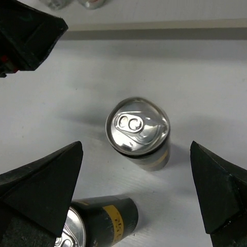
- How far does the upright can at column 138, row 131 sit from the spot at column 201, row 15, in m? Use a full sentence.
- Taking depth into account, the spot at column 201, row 15 and the upright can at column 138, row 131 are 0.225 m apart.
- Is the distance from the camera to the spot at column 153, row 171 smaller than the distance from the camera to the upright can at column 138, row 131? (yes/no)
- No
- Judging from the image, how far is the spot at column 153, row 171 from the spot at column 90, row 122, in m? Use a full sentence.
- Measured in 3D, the distance from the spot at column 153, row 171 to the spot at column 90, row 122 is 0.146 m.
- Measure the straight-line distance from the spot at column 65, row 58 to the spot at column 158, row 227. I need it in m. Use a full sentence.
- From the spot at column 65, row 58 to the spot at column 158, row 227 it is 0.379 m.
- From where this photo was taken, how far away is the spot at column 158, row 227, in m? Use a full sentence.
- The estimated depth of the spot at column 158, row 227 from the camera is 0.277 m.
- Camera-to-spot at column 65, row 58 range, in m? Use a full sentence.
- From the look of it, the spot at column 65, row 58 is 0.452 m from the camera.
